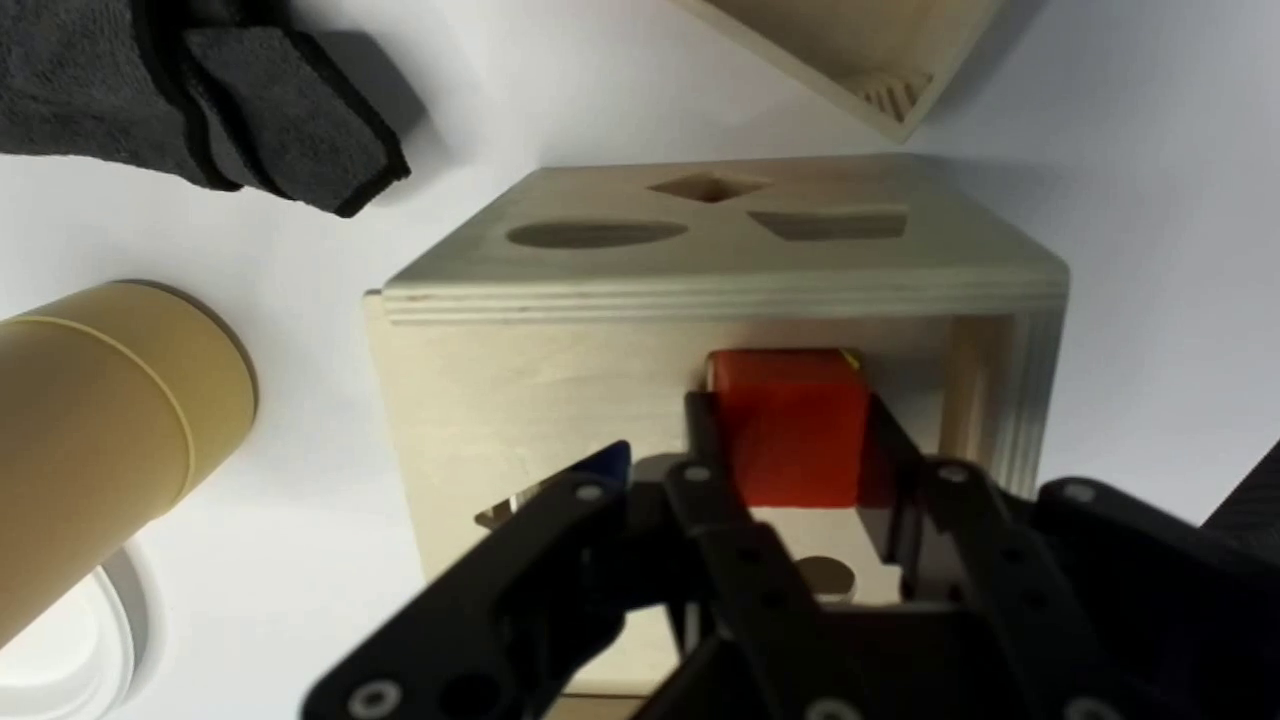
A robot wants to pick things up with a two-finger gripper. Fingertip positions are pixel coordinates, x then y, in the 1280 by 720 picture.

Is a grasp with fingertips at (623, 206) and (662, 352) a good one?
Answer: Yes

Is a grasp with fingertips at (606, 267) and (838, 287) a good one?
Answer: No

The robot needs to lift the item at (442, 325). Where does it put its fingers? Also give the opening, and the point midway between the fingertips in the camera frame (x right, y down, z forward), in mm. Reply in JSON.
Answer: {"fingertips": [[559, 215], [582, 362]], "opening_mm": 35, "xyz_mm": [-16, -16, 163]}

